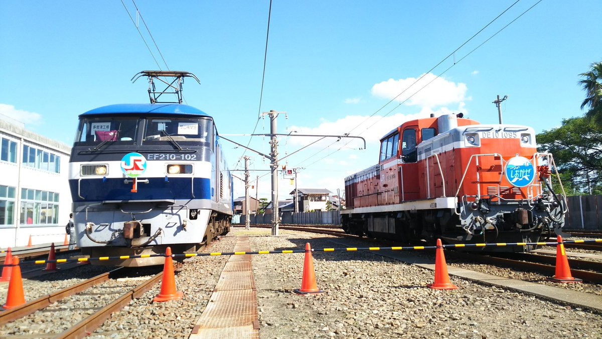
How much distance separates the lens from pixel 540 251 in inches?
446

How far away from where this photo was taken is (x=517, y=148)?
31.7ft

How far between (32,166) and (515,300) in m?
21.4

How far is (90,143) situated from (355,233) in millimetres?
12059

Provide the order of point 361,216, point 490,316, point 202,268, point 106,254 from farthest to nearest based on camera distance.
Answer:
point 361,216
point 202,268
point 106,254
point 490,316

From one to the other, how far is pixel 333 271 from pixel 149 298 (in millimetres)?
3786

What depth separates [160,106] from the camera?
8867 mm

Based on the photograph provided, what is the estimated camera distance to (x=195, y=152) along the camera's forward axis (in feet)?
27.7

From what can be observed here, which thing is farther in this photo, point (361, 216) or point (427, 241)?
point (361, 216)

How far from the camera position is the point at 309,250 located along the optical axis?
6.67 metres

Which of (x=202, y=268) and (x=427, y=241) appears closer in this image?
(x=202, y=268)

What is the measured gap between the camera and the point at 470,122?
11117 millimetres

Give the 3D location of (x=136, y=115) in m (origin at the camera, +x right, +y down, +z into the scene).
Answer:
(-3.33, -1.08, 8.59)

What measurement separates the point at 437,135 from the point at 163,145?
6392mm

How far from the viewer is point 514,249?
9.26 meters

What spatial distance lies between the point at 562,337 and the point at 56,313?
588 centimetres

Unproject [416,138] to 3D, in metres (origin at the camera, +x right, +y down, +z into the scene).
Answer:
(3.19, -0.85, 11.78)

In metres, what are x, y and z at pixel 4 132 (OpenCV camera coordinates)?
(-12.40, -1.53, 17.81)

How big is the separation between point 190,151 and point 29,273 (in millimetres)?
4840

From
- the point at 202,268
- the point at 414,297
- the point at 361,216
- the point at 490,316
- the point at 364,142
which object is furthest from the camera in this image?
the point at 364,142

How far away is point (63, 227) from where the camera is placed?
76.8ft

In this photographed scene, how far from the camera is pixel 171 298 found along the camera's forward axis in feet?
20.2
